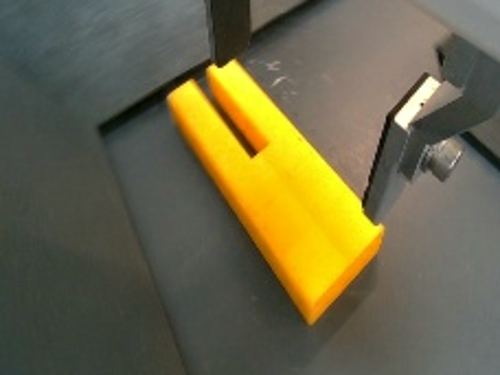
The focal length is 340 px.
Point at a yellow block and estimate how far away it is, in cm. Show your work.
Pixel: (310, 226)
Opposite edges: (209, 70), (349, 282)
Size in pixels = √((349 - 209)² + (282 - 70)²) = 254 px
Actual size ≈ 14.8 cm
Distance from the camera = focal length × actual size / size in pixels = 340 × 14.8 / 254 = 19.8 cm
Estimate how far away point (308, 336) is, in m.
0.176
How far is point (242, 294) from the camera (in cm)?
18.9
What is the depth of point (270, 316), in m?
0.182
